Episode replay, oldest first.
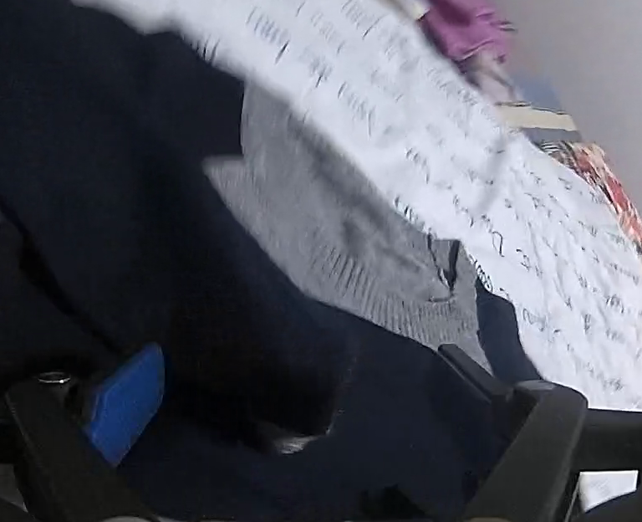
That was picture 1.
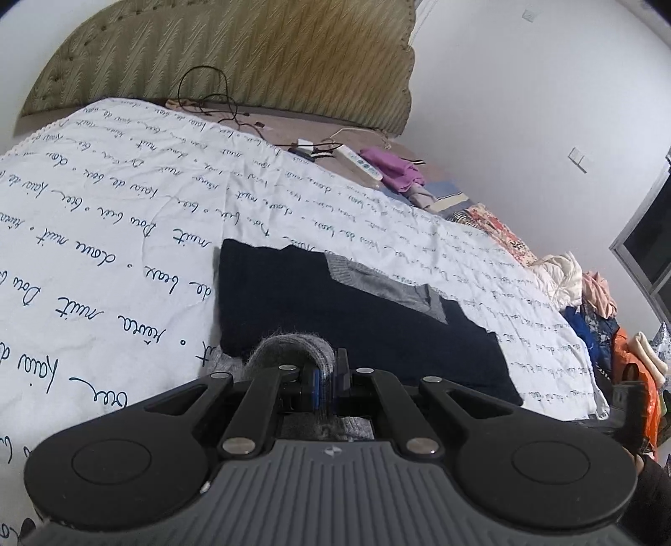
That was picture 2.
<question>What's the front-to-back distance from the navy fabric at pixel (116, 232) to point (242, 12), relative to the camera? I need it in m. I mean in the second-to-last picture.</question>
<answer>0.178</answer>
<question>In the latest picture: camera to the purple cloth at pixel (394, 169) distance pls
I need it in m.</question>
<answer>0.978</answer>
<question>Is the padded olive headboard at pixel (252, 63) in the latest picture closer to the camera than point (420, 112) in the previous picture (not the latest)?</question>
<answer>no</answer>
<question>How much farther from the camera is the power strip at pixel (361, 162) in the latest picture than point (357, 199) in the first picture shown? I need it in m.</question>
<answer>0.589</answer>
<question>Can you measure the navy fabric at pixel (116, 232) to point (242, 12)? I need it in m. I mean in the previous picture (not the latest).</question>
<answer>0.228</answer>
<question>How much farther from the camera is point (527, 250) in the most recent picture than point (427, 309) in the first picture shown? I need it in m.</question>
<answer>0.958</answer>
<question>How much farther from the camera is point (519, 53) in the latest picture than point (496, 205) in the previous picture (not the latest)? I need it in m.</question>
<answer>0.891</answer>
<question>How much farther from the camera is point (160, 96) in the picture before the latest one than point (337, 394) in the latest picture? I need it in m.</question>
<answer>0.149</answer>
